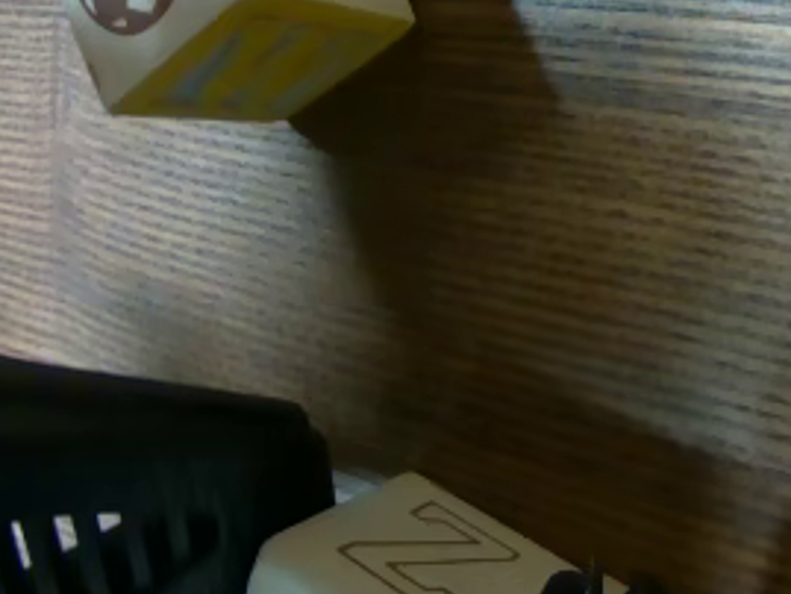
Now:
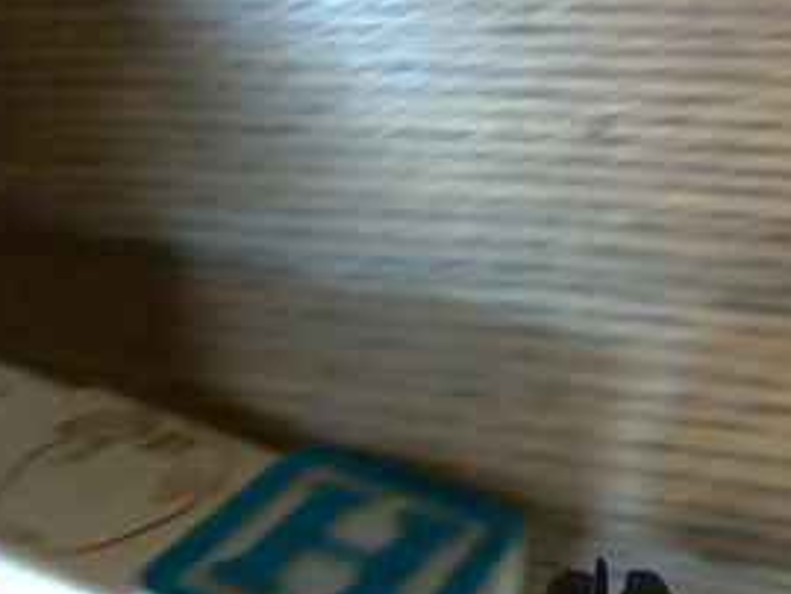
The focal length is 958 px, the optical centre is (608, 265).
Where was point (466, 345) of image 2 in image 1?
out of view
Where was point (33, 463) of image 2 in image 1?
out of view
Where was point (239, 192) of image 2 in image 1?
out of view
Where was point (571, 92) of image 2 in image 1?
out of view
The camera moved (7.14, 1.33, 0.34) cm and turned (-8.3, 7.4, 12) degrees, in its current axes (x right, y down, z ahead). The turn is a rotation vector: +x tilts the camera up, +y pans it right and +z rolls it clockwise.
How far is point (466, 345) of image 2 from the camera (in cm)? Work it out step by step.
In image 1: out of view, so can't triangulate
Depth by eye: about 10.4 cm
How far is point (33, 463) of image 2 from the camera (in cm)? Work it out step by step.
In image 1: out of view, so can't triangulate
Depth by eye: about 10.5 cm
